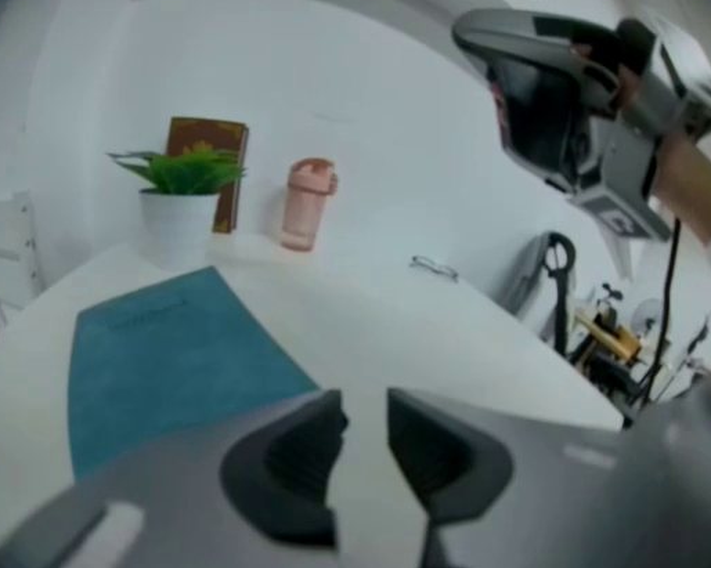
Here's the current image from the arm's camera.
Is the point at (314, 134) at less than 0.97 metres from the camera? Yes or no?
Yes.

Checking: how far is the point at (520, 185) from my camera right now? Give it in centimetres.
58.4 centimetres.

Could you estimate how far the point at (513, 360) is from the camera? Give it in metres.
0.260 metres.

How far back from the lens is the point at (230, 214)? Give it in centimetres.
39.3 centimetres.

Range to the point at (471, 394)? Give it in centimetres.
18.2 centimetres.

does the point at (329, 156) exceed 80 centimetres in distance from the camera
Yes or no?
No.

